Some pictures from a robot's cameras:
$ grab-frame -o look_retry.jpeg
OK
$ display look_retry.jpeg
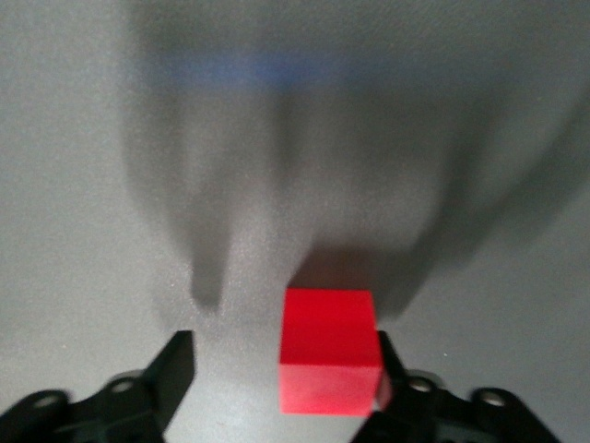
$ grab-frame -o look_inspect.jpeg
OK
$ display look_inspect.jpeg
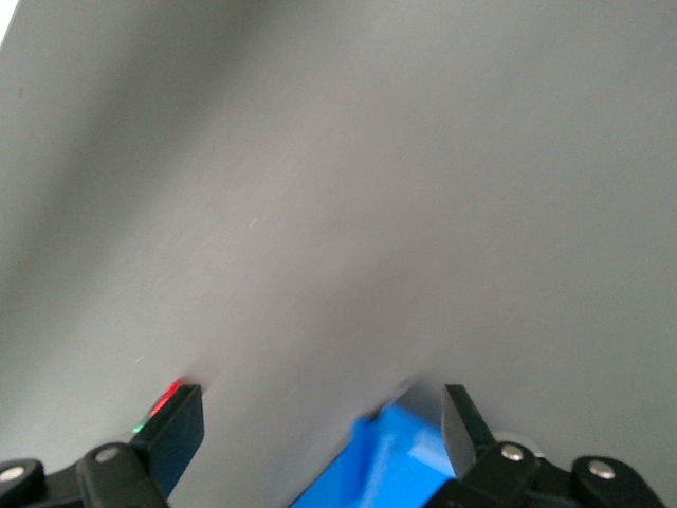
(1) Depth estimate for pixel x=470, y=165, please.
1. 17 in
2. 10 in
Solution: 1
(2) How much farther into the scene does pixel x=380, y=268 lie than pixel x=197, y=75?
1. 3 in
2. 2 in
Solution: 1
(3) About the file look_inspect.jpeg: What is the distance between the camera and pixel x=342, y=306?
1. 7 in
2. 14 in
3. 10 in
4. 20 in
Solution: 4
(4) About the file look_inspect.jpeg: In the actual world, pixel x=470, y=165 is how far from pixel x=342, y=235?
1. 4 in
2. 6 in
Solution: 2
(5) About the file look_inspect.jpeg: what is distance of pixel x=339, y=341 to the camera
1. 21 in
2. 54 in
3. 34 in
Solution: 1
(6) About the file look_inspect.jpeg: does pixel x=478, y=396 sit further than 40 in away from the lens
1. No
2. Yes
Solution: 1
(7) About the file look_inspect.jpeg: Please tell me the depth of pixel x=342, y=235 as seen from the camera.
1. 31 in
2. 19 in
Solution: 2
